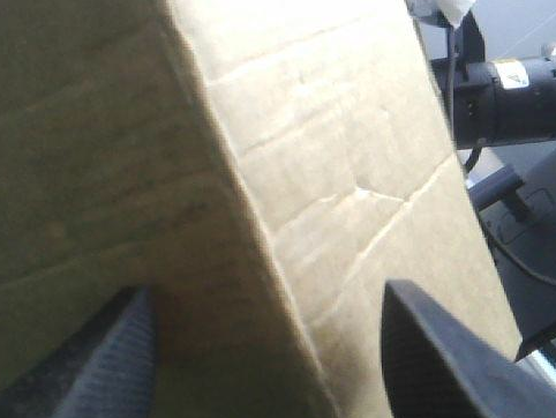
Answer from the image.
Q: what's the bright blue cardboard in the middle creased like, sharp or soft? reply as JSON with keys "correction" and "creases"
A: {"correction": "the cardboard is brown, not blue", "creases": "soft, worn-looking lines"}
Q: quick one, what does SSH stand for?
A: Secure Shell
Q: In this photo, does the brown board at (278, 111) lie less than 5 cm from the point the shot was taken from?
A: No
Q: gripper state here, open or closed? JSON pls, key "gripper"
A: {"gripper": "open"}
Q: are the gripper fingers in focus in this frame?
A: no, they're blurry
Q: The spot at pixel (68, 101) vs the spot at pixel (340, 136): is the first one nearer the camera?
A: Yes
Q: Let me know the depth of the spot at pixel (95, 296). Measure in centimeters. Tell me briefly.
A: 12.0 cm or so.
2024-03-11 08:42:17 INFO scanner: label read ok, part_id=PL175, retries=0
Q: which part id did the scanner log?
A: PL175
